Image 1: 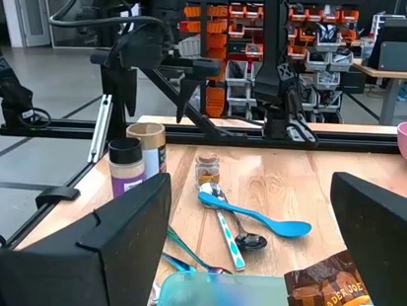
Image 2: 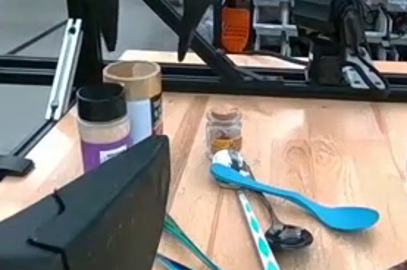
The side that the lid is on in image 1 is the left.
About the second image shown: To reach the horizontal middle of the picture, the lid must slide right.
